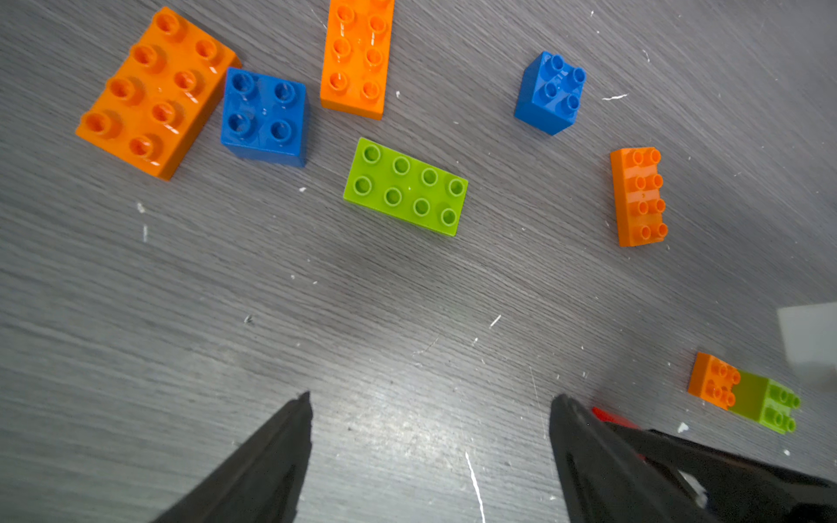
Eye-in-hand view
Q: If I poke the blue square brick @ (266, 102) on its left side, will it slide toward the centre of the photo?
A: yes
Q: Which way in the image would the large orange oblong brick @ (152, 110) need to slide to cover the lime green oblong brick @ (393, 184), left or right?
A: right
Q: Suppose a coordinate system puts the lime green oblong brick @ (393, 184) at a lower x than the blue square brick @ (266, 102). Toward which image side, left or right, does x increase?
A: left
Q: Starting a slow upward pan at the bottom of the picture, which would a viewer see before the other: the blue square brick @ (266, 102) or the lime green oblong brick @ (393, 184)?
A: the lime green oblong brick
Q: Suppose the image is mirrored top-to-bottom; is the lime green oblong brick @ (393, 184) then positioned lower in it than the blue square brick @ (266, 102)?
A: no
